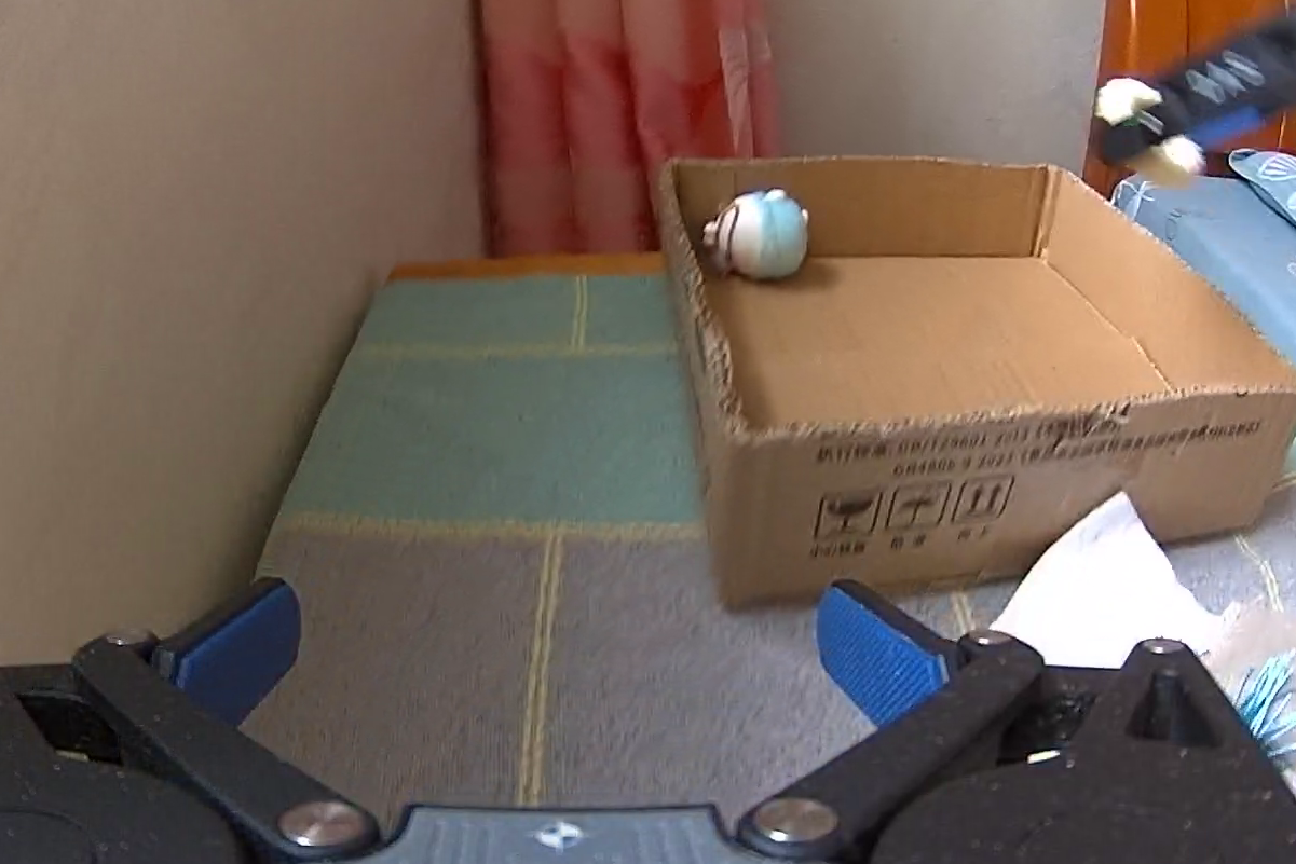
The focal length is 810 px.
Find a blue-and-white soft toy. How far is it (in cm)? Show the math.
Location: (756, 238)
Opposite edges: (704, 234), (807, 234)
Size in the image = 807 - 704 = 103 px
Real size ≈ 5.5 cm
Distance from the camera = focal length · real size / size in the image = 810 · 5.5 / 103 = 43.3 cm
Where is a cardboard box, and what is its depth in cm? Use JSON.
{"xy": [984, 356], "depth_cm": 35.2}
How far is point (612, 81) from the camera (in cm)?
77.9
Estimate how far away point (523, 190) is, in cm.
83.6
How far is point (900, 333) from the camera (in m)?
0.37
